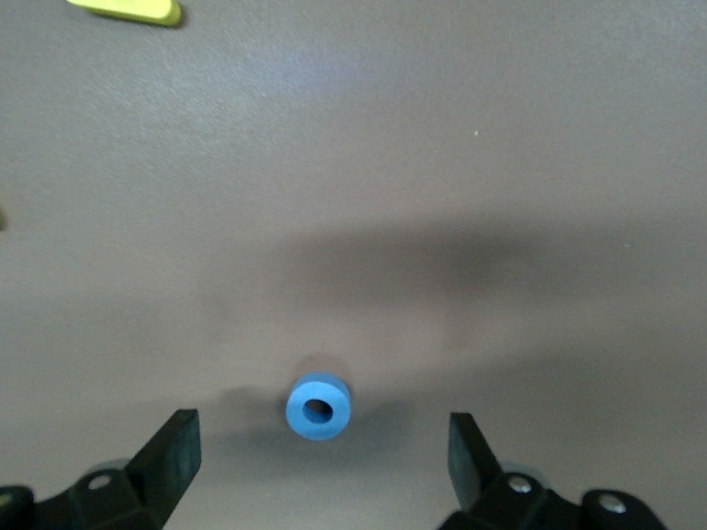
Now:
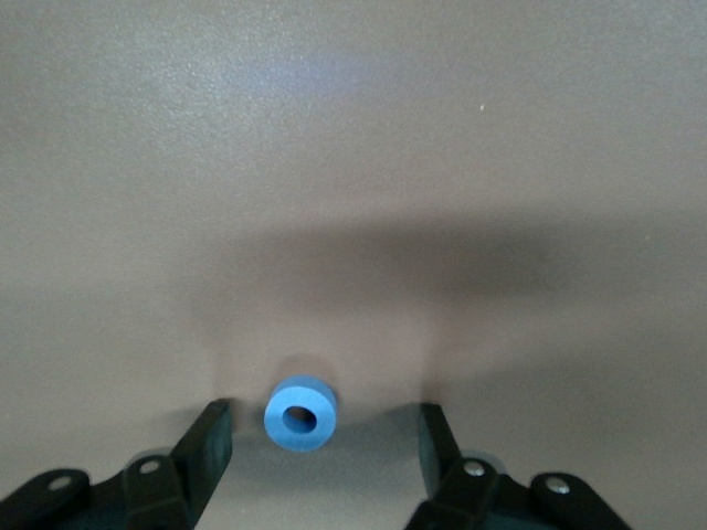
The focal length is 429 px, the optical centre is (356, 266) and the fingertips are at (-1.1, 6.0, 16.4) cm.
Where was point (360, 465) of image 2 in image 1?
[373, 452]
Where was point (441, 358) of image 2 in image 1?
[444, 354]
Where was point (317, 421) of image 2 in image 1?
[333, 413]
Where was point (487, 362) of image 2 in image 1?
[486, 358]
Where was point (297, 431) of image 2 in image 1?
[316, 421]
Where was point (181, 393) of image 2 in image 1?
[211, 388]
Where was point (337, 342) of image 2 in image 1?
[350, 341]
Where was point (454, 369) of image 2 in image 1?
[456, 364]
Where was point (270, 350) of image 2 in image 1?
[289, 349]
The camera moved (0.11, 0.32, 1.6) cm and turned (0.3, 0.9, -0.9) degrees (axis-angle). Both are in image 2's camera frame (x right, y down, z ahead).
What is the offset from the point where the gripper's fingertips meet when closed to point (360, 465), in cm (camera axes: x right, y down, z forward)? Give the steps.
Match in image 1: (373, 452)
Lens distortion: small
With the camera's turn undone = (373, 452) rotated by (-0.3, -0.9, 0.9) degrees = (363, 455)
Parallax in y = 455 - 465 = -10 px
Pixels from centre = 455 - 266 = 189 px
Depth = (focal length * move down - pixels from centre * move ahead) / parallax = (429 * 0.32 - 189 * 1.6) / (-10) = (137.28 - 302.4) / (-10) = -165.12 / (-10) = 16.5 cm
Right of the camera = (x - centre x) * depth / focal length = (360 - 356) * 16.5 / 429 = 0.2 cm
Down from the camera = (y - centre y) * depth / focal length = (465 - 266) * 16.5 / 429 = 7.7 cm
From the fingertips = (right, down, depth) - fingertips = (0.2, 7.7, 16.5) - (-1.1, 6.0, 16.4) = (1.3, 1.7, 0.1) cm
Between the fingers? maybe
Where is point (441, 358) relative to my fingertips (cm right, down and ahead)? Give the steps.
Match in image 1: (444, 354)
Lens distortion: small
With the camera's turn undone = (444, 354) rotated by (-0.3, -0.9, 0.9) degrees = (436, 357)
Parallax in x = 436 - 441 = -5 px, too small to triangulate
Depth ≈ 14.7 cm
Right of the camera = (x - centre x) * depth / focal length = (441 - 356) * 14.7 / 429 = 2.9 cm
Down from the camera = (y - centre y) * depth / focal length = (358 - 266) * 14.7 / 429 = 3.2 cm
From the fingertips = (right, down, depth) - fingertips = (2.9, 3.2, 14.7) - (-1.1, 6.0, 16.4) = (4.0, -2.8, -1.7) cm
Between the fingers? no
